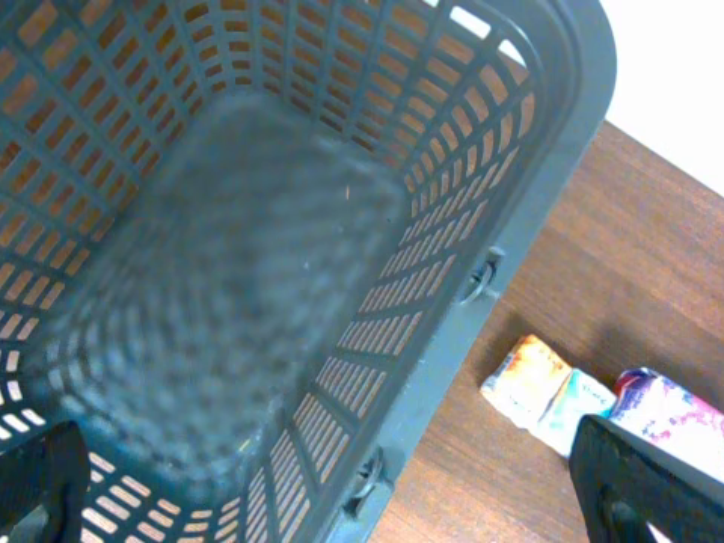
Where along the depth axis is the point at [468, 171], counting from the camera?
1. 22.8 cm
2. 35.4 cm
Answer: 2. 35.4 cm
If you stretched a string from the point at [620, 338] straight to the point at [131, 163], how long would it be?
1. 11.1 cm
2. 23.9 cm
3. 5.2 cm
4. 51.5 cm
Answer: 4. 51.5 cm
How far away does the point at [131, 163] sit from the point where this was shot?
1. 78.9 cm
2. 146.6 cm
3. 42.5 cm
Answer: 3. 42.5 cm
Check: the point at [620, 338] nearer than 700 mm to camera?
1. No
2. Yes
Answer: 2. Yes
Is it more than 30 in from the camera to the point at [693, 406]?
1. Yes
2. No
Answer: 2. No
